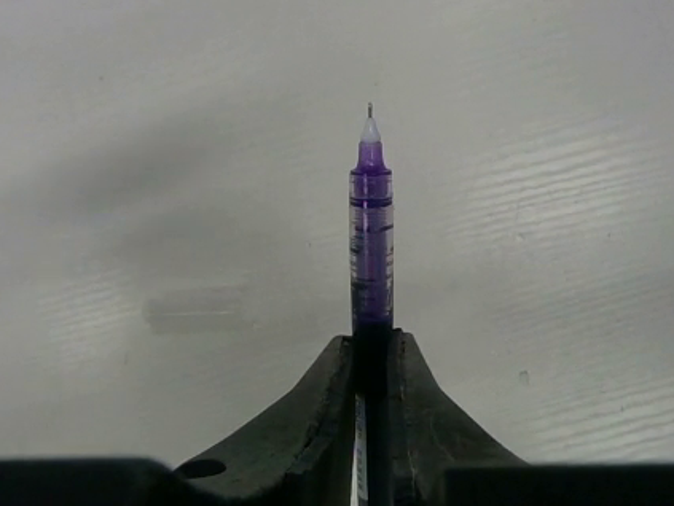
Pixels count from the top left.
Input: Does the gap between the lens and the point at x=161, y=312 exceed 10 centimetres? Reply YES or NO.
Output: YES
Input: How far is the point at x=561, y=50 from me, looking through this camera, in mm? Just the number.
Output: 242
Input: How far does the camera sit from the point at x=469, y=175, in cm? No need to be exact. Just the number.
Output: 25
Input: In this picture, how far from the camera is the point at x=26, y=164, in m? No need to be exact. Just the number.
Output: 0.29
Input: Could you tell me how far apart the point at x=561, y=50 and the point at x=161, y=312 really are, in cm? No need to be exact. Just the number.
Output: 20
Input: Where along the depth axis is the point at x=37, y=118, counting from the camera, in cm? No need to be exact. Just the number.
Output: 29
